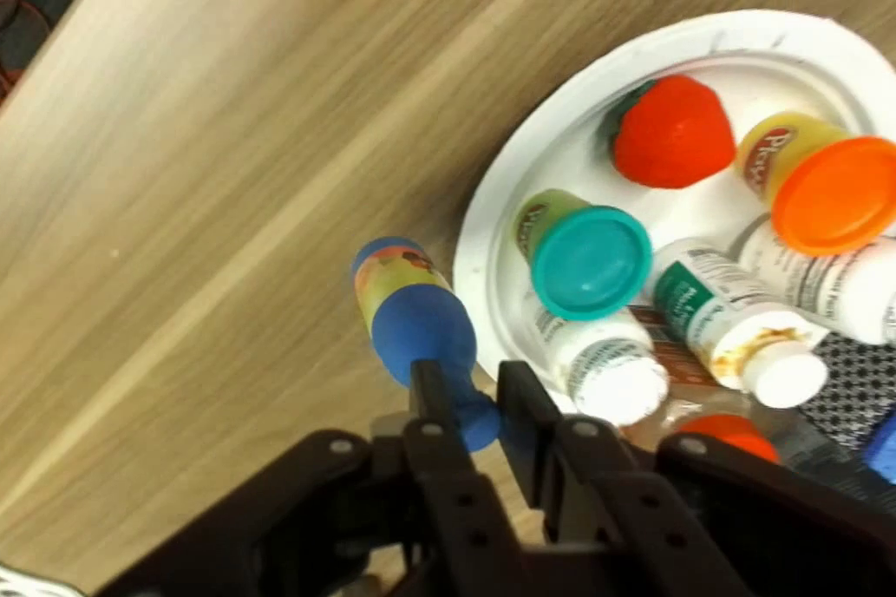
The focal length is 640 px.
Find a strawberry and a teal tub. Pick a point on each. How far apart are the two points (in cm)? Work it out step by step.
Strawberry: at (675, 131), depth ≈ 25.6 cm
Teal tub: at (591, 261), depth ≈ 27.1 cm
Difference in the image plane ≈ 5.8 cm
Depth difference = 27.1 − 25.6 = 1.5 cm
Total distance = √(difference in the image plane² + depth difference²) = √(5.8² + 1.5²) = 6.0 cm
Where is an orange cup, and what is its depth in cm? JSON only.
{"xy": [840, 196], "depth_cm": 26.1}
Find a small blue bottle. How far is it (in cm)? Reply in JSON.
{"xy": [421, 324], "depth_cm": 19.0}
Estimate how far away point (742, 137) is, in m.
0.30
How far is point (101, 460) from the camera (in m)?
0.39
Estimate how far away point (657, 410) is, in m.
0.29
